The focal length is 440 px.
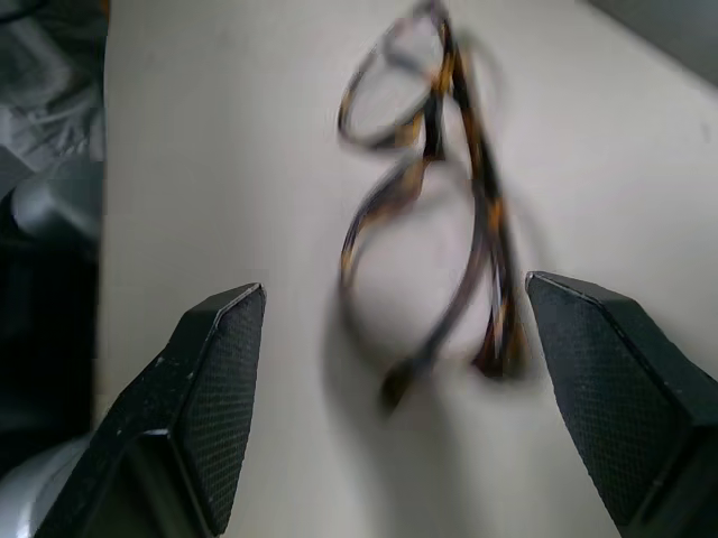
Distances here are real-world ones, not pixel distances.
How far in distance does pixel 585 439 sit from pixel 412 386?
43 millimetres

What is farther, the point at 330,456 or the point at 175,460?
the point at 330,456

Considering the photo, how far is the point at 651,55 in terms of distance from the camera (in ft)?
0.47

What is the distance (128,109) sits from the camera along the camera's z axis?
0.651ft

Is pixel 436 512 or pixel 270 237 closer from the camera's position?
pixel 436 512

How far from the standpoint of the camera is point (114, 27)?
0.24 m

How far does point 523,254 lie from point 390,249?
0.04 meters

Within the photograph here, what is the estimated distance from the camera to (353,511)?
103 mm

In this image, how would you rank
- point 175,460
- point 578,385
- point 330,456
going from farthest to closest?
point 330,456
point 578,385
point 175,460

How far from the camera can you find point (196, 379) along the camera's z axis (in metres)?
0.06

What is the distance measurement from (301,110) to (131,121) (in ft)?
0.27

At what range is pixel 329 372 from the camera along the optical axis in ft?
0.39

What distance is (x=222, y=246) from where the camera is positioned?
149 mm

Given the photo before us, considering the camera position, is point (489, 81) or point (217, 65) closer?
point (489, 81)

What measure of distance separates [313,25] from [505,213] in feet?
0.42

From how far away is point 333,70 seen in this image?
0.18 meters

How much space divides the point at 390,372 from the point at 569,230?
6.3 centimetres

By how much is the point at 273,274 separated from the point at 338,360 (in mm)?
36

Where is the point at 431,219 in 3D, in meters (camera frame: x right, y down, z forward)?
(0.023, -0.015, 0.135)

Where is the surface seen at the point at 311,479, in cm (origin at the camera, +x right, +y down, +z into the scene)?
(-1.1, 5.2, 10.8)

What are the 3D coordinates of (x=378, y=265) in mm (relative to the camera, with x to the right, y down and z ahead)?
(7, -1, 132)

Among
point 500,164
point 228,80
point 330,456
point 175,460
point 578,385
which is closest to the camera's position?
point 175,460

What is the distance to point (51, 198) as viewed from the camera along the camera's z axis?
32.3 cm
